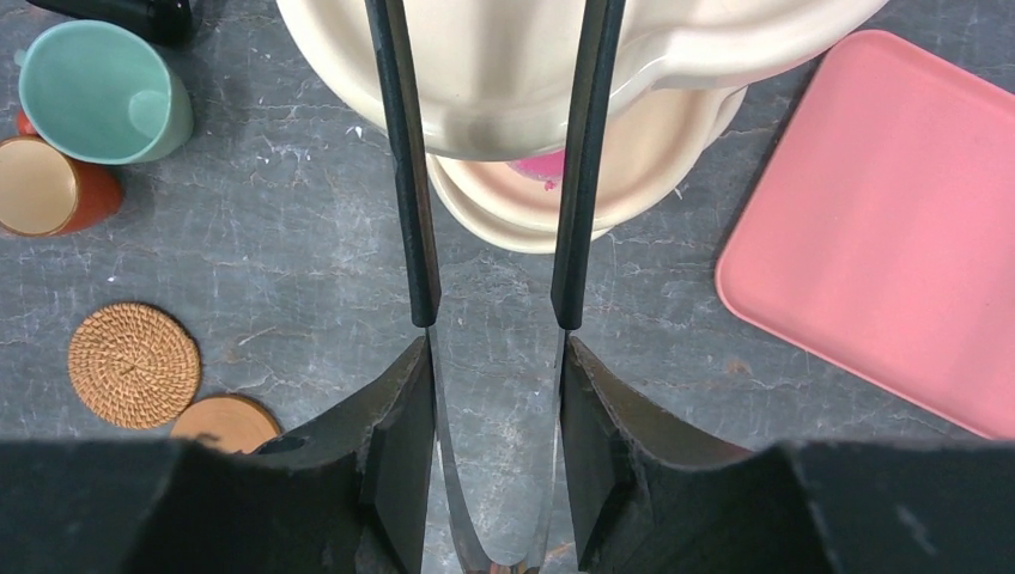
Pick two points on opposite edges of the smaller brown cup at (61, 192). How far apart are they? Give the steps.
Physical size ≈ 5.1 cm
Opposite edges: (61, 153), (61, 233)
Size in pixels = 233 - 153 = 80 px
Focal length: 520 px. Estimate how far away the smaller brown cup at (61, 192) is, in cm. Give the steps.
Distance from the camera = focal length × physical size / size in pixels = 520 × 5.1 / 80 = 33.1 cm
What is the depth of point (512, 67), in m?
0.139
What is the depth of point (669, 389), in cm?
39.3
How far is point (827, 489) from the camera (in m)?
0.033
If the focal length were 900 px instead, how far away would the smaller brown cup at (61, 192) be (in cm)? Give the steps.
Distance from the camera = focal length × physical size / size in pixels = 900 × 5.1 / 80 = 57.4 cm
